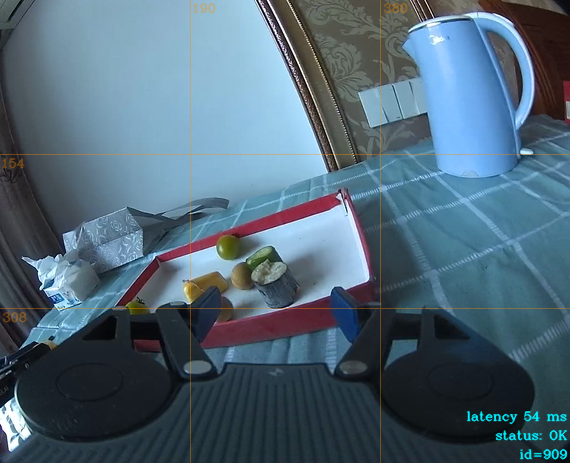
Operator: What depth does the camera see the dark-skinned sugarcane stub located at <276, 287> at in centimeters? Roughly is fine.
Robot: approximately 23 centimeters
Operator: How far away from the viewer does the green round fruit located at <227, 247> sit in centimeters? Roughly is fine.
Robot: approximately 35 centimeters
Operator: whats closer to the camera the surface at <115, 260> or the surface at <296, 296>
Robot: the surface at <296, 296>
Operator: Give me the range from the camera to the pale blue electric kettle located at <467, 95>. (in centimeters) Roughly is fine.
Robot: approximately 25 centimeters
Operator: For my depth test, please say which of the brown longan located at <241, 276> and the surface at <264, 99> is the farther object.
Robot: the surface at <264, 99>
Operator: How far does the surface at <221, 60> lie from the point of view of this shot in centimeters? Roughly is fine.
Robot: approximately 60 centimeters
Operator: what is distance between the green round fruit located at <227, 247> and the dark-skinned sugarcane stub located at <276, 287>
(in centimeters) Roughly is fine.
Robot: approximately 14 centimeters
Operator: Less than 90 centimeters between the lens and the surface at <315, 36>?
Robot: yes
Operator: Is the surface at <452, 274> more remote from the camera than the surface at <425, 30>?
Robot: no
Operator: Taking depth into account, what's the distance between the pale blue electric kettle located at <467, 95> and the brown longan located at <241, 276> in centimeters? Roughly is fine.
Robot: approximately 37 centimeters
